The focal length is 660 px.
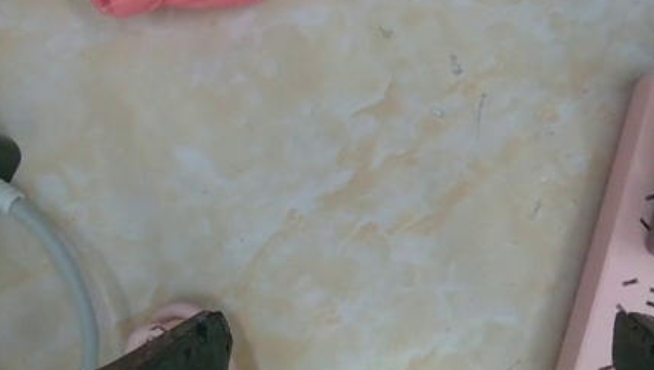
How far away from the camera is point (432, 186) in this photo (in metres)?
0.323

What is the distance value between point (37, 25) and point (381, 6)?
16.1 centimetres

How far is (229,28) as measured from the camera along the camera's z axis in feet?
1.092

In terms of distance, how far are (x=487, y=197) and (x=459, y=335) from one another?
0.230 feet

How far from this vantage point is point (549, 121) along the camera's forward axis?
1.070 feet

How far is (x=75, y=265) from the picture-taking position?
1.042 ft

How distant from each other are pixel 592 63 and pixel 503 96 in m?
0.051

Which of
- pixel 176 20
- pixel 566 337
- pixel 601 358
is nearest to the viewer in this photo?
pixel 601 358

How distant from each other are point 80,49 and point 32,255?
9.8 centimetres

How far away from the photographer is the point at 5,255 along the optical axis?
12.65 inches

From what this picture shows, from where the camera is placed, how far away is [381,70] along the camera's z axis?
330 millimetres

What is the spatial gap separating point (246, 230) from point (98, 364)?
9.2cm

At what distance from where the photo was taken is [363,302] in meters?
0.317

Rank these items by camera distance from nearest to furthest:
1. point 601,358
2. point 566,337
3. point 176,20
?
point 601,358
point 566,337
point 176,20

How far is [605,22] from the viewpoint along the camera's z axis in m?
0.332

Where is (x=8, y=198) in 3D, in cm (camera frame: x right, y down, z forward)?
(-13.8, 0.7, 31.0)

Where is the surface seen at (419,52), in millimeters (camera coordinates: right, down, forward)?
(47, -65, 331)

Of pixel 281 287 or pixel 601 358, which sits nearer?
pixel 601 358

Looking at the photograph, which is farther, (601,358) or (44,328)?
(44,328)

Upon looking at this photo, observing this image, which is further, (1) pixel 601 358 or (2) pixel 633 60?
(2) pixel 633 60

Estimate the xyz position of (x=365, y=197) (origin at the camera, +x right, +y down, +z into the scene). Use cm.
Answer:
(2.0, 0.6, 32.3)

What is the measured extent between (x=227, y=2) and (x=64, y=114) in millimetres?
93

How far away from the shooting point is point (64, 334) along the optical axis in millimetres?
317
